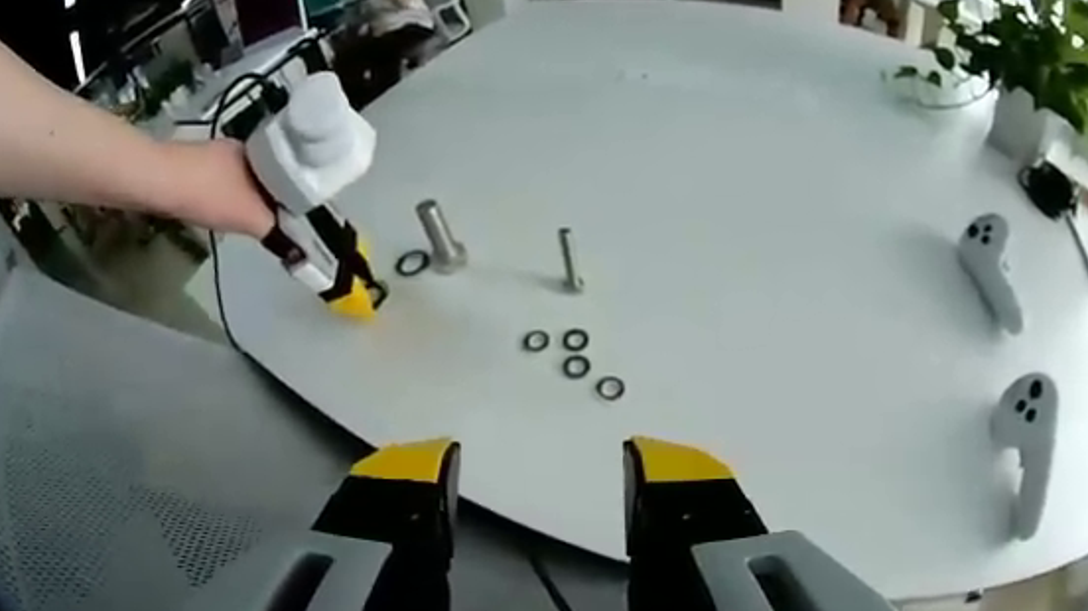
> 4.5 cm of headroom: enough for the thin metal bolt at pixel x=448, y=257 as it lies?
nope
